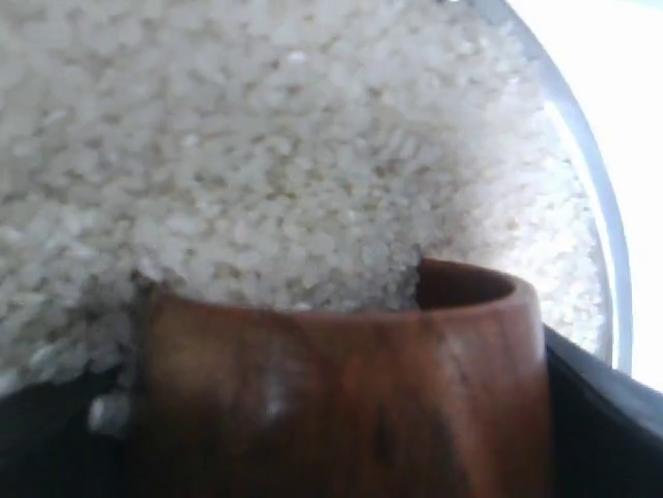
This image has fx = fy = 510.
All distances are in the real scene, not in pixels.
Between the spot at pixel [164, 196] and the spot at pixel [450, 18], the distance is 2.7 inches.
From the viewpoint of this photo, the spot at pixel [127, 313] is 3.5 inches away.
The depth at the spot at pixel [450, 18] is 4.3 inches.
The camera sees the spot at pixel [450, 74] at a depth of 4.4 inches.
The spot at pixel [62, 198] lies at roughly 3.3 inches from the camera.
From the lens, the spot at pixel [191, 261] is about 3.7 inches away.
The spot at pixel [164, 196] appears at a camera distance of 3.5 inches.
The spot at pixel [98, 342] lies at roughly 3.4 inches from the camera.
